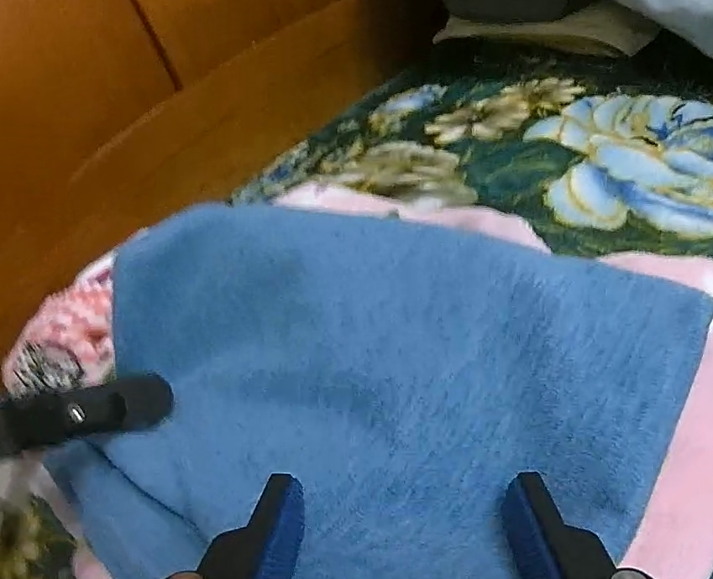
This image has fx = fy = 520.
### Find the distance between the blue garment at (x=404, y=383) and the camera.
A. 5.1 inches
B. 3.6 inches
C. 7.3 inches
A

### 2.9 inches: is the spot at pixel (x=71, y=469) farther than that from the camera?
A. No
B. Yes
B

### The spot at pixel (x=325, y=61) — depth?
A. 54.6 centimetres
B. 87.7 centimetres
A

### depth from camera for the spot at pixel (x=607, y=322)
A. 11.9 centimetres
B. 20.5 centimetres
A

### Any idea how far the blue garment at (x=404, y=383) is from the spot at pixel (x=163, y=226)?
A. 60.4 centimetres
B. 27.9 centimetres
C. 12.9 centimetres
C

